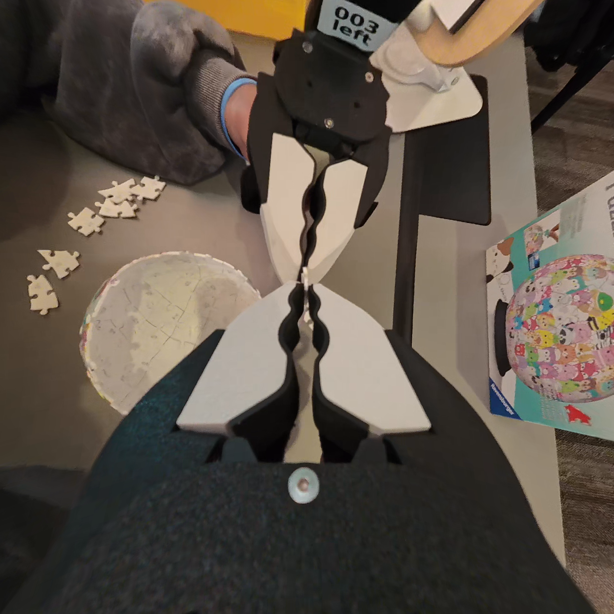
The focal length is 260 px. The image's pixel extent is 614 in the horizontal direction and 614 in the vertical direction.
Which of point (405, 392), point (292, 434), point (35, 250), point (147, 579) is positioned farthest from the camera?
point (35, 250)

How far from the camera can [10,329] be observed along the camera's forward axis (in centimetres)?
26.0

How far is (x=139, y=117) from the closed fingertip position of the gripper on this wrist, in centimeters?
28.5

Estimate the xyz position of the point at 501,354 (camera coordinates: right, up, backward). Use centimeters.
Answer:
(20.4, -5.0, -27.0)

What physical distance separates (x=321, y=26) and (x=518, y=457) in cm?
39.3

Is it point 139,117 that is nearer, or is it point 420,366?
point 420,366

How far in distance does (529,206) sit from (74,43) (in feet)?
1.710

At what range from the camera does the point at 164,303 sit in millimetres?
244

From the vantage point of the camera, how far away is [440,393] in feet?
0.236

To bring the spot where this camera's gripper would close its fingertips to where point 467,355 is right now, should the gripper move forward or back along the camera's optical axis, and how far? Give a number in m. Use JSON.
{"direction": "forward", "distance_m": 0.144}

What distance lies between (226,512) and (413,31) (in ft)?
1.227

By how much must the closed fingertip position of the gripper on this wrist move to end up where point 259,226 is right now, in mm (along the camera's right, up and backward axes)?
(-56, 86, -165)

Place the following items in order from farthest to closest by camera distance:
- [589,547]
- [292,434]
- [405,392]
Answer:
[589,547] → [292,434] → [405,392]

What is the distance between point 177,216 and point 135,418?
295mm

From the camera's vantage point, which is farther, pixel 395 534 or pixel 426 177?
pixel 426 177

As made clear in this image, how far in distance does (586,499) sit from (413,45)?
142.9 centimetres

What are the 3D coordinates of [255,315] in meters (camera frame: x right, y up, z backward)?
(-0.020, -0.003, -0.101)

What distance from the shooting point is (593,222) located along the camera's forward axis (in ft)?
0.656

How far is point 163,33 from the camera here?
8.37 inches

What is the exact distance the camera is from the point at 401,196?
330 mm

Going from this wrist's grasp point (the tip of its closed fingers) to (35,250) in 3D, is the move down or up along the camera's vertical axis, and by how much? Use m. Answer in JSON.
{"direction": "up", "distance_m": 0.051}

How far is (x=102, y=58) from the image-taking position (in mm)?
235

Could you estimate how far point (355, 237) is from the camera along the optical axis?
312 millimetres

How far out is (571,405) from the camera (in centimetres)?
19.6

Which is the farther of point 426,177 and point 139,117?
point 426,177

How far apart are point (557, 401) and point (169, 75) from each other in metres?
0.430

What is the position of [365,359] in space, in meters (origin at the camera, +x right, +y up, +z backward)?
(0.018, -0.017, -0.082)
